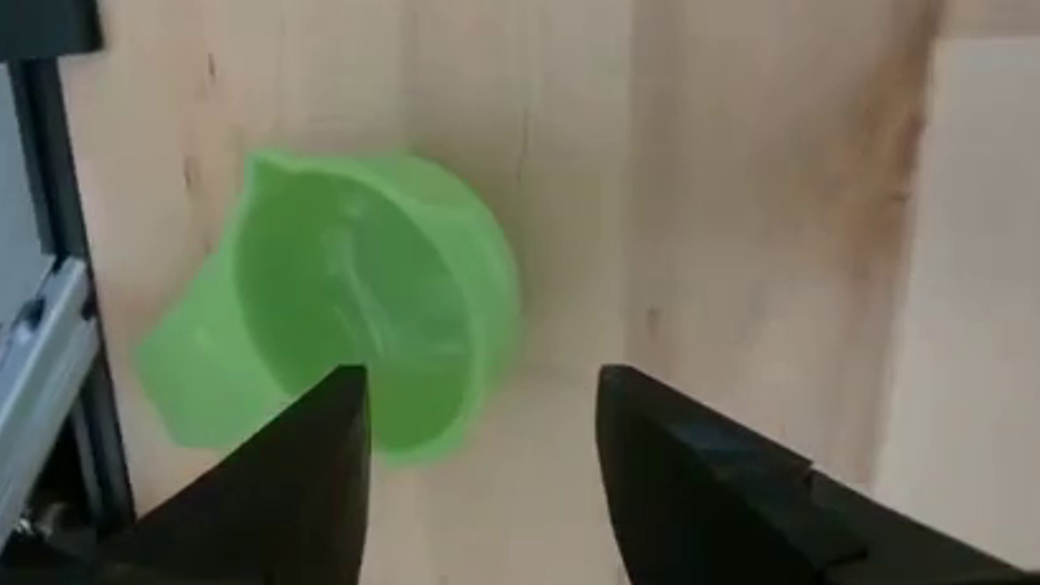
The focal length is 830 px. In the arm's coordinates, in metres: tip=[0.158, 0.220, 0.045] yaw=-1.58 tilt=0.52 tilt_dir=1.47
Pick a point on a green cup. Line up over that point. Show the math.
Green cup: at (357, 273)
Spot straight below the gripper: (620, 271)
Error right in the image ≈ -0.052 m
Error up in the image ≈ -0.005 m
Image right, in the arm's axes = (cos(yaw), sin(yaw)) = (cos(-1.58), sin(-1.58)) = (-0.009, -1.000)
Image up, in the arm's axes = (-sin(yaw), cos(yaw)) = (1.000, -0.009)
Move = error right × image right + error up × image up = -0.052 × (-0.009, -1.000) + (-0.005) × (1.000, -0.009) = (-0.005, 0.052) m
Goal = tip + move = (0.158, 0.220) + (-0.005, 0.052) = (0.153, 0.272) m
Distance to move = √((-0.005)² + 0.052²) = 0.052 m
Lined up already (within 0.02 m)? 0.052 ≥ 0.02, so no
